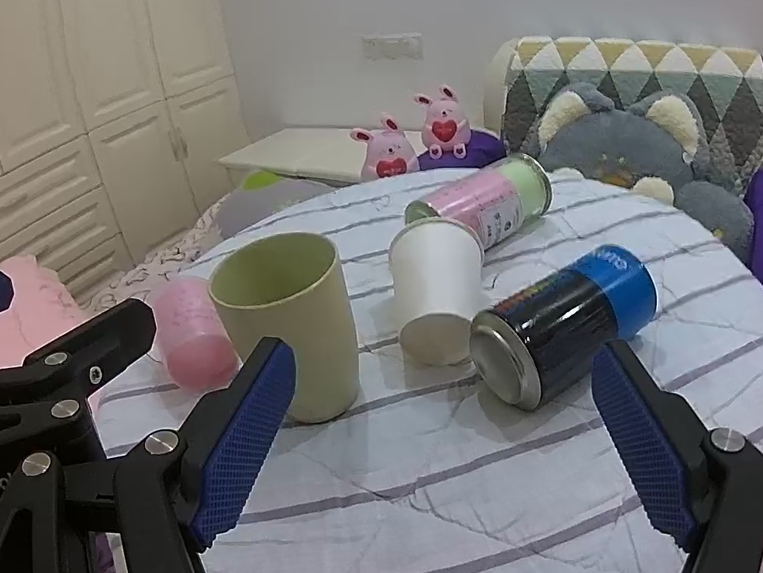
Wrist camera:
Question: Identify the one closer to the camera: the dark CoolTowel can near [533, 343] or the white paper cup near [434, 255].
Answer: dark CoolTowel can

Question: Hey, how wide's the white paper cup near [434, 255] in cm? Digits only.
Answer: 5.7

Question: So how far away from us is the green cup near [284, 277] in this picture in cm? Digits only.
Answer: 28.4

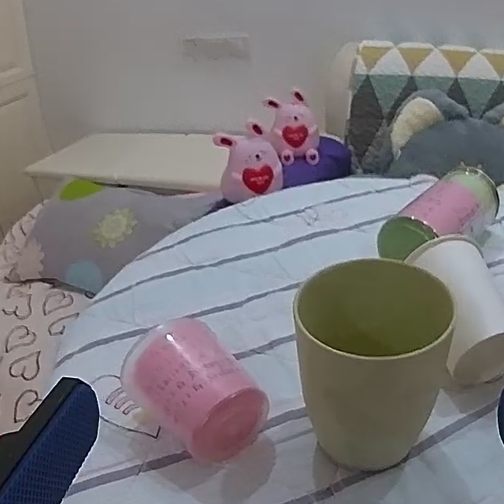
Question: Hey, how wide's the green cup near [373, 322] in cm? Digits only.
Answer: 6.7

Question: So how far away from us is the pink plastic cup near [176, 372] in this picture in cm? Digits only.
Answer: 24.9

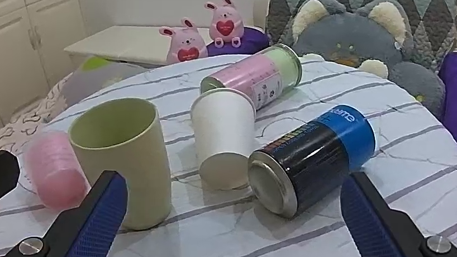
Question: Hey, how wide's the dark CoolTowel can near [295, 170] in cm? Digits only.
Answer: 6.0

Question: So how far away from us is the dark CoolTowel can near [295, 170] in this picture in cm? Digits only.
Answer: 25.6

